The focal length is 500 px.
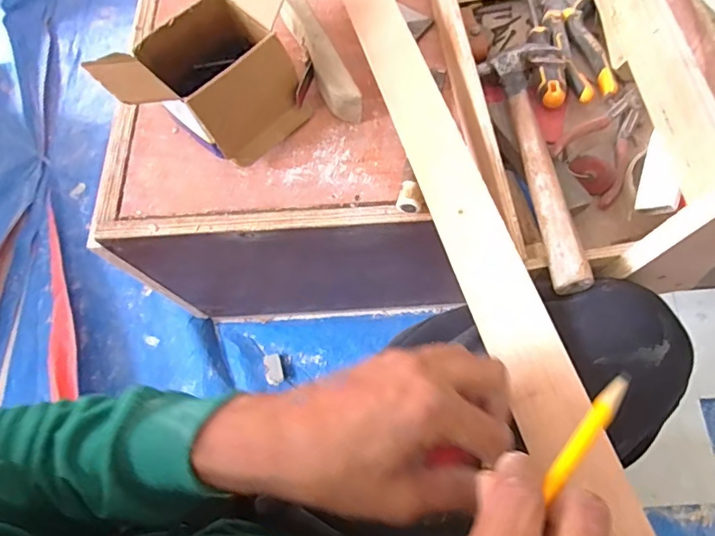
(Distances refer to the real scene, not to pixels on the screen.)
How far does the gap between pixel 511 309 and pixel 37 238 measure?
3.021 ft

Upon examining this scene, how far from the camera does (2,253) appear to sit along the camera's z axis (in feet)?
3.194

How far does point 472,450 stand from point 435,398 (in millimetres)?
35

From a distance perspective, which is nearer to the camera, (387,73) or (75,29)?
(387,73)

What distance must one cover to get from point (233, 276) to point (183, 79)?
0.262 meters

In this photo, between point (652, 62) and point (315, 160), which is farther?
point (315, 160)

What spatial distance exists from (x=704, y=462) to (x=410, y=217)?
0.588 metres

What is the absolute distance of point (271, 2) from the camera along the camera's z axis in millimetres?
509

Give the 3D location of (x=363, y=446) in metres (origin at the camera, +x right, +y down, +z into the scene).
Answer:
(0.004, 0.090, 0.259)

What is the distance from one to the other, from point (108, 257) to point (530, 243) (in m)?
0.472

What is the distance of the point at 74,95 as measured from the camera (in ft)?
3.587

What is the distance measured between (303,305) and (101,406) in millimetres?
515

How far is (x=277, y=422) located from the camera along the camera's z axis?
0.885 ft

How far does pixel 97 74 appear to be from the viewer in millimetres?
480

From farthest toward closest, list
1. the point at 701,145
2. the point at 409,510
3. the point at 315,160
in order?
1. the point at 315,160
2. the point at 701,145
3. the point at 409,510

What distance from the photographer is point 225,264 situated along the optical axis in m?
0.671

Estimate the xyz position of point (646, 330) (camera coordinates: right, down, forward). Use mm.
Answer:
(213, 46, 350)

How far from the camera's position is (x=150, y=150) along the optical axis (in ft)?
2.020

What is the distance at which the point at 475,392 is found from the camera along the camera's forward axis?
0.290m

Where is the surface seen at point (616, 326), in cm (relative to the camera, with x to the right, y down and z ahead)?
(19.4, 4.4, 35.7)

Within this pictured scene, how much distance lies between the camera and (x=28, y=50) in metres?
1.113

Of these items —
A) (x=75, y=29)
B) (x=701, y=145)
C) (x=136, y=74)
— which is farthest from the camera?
(x=75, y=29)
